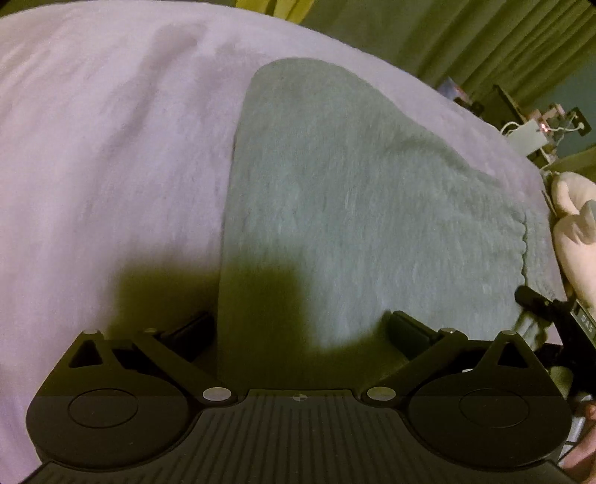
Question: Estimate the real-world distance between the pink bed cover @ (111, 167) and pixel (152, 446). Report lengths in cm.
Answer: My estimate is 16.5 cm.

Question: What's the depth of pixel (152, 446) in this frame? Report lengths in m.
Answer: It's about 0.041 m away.

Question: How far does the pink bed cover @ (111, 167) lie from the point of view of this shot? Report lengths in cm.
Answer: The pink bed cover @ (111, 167) sits about 14.3 cm away.

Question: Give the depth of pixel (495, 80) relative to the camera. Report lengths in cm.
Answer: Depth: 100.3 cm.

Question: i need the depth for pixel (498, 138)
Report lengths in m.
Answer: Somewhere near 0.540 m.

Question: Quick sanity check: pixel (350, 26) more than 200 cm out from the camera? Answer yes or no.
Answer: No.

